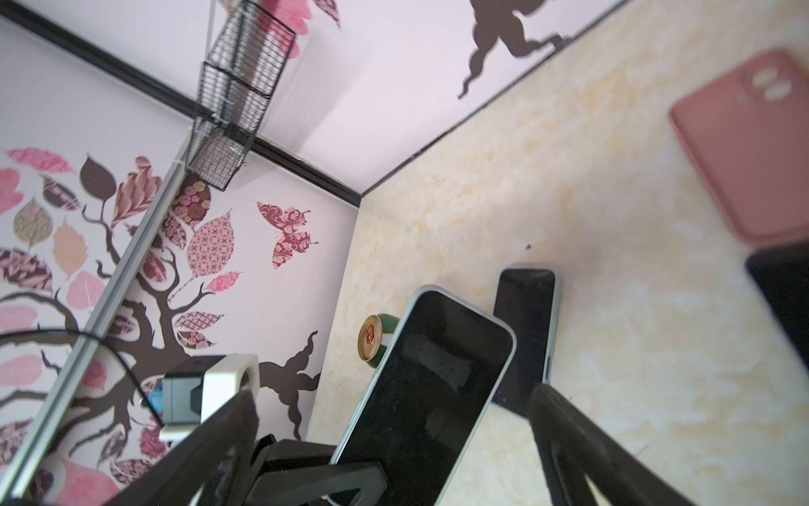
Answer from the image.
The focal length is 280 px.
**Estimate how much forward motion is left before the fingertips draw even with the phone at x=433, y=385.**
6.2 cm.

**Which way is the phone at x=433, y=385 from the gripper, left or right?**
Should be right.

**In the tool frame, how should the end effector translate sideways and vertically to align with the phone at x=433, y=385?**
Shift 2.8 cm right and 7.3 cm down.

